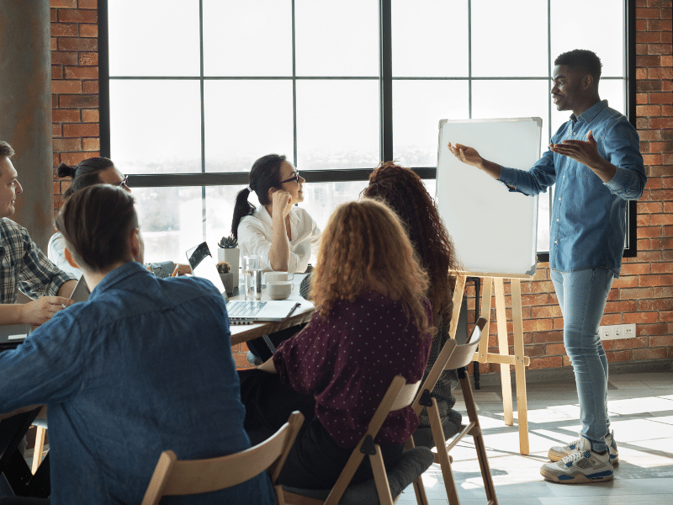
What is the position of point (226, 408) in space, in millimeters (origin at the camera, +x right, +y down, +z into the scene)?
(-205, 291, 1196)

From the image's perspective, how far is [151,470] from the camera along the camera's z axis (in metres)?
1.13

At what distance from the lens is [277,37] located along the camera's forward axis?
3809 mm

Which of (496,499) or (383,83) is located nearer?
(496,499)

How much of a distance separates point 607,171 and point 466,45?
192cm

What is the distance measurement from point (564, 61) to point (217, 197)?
6.77 feet

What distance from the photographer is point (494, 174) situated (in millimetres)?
3012

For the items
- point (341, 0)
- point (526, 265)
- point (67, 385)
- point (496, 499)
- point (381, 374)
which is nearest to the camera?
point (67, 385)

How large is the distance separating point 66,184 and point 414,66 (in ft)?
7.08

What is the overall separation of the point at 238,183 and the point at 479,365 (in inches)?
71.3

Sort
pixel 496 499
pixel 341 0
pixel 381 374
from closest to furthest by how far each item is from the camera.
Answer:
pixel 381 374 → pixel 496 499 → pixel 341 0

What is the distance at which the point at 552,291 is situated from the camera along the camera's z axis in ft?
13.2

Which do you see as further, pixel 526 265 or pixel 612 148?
pixel 526 265

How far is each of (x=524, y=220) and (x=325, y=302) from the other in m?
1.95

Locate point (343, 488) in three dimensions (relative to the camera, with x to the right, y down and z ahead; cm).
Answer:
(2, 55, 149)

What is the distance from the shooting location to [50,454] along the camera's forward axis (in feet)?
3.79

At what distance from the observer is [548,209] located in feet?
13.4

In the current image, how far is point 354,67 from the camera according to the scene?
3902 mm

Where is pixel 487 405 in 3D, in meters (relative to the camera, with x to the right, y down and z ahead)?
(0.83, 0.84, 3.54)

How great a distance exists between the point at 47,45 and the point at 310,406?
244 cm

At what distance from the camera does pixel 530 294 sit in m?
3.98

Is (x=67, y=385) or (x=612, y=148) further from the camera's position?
(x=612, y=148)

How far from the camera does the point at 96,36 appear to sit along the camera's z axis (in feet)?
11.6
